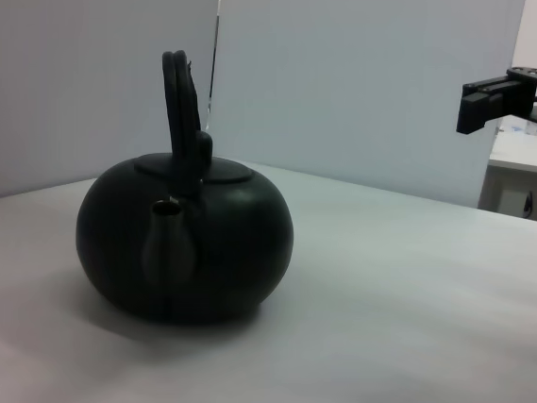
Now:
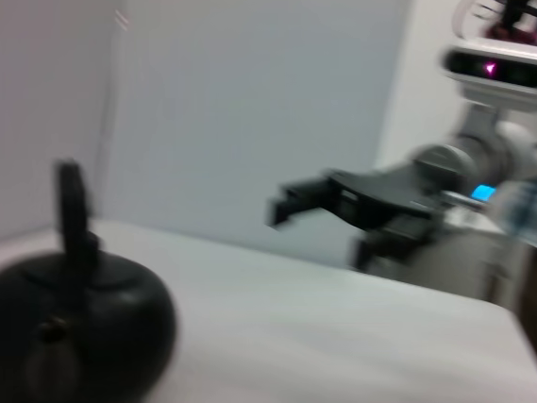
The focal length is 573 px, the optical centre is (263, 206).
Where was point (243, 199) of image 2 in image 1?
[358, 134]
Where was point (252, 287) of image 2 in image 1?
[367, 219]
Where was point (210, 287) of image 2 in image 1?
[324, 217]
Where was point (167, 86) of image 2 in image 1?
[279, 16]
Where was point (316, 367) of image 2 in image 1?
[442, 293]
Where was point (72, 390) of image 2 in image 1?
[186, 279]
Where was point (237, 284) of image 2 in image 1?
[351, 216]
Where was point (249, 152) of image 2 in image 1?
[365, 83]
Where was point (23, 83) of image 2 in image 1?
[138, 11]
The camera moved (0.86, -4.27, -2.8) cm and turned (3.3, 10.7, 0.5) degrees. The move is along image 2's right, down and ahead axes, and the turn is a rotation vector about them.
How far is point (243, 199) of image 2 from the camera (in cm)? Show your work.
Same point in image 1: (358, 134)
Lens distortion: small
With the camera's turn undone = (358, 134) rotated by (-3.3, -10.7, -0.5) degrees = (249, 168)
Shift in y = 168 - 199 = -31 px
Pixels from centre = 168 - 206 = -38 px
Depth = (focal length * move down - pixels from centre * move ahead) / shift = (573 * (-4.27) - (-38) * (-2.8)) / (-31) = (-2446.71 - 106.4) / (-31) = -2553.11 / (-31) = 82.4 cm
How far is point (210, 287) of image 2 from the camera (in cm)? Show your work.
Same point in image 1: (324, 217)
Lens distortion: small
With the camera's turn undone = (324, 217) rotated by (-3.3, -10.7, -0.5) degrees = (217, 250)
Shift in y = 250 - 287 = -37 px
Pixels from centre = 250 - 206 = 44 px
Depth = (focal length * move down - pixels from centre * move ahead) / shift = (573 * (-4.27) - 44 * (-2.8)) / (-37) = (-2446.71 - (-123.2)) / (-37) = -2323.51 / (-37) = 62.8 cm
